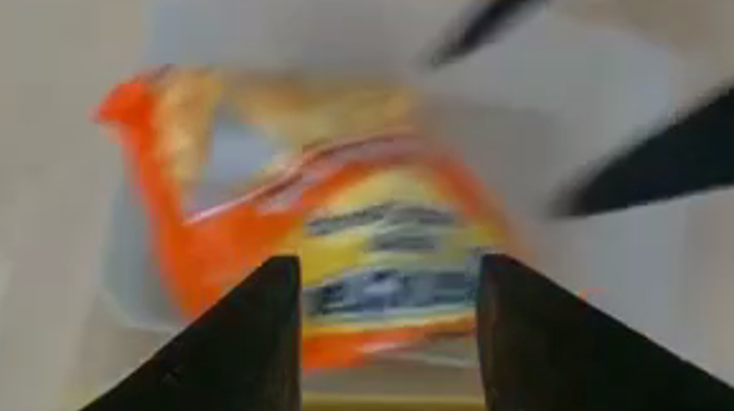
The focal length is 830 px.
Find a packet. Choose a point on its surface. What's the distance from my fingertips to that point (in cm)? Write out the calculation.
Where the fingertips would meet: at (385, 287), depth ≈ 11.0 cm
Packet: at (288, 163), depth ≈ 27.6 cm
Ahead = object depth − fingertip depth = 27.6 − 11.0 = 16.6 cm
Right of the fingertips ≈ -1.7 cm
Down from the fingertips ≈ -1.2 cm
Straight-line distance = √(ahead² + right² + down²) = √(16.6² + (-1.7)² + (-1.2)²) = 16.7 cm
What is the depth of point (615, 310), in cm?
33.9
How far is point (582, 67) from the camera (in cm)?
37.0
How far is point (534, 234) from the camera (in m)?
0.344
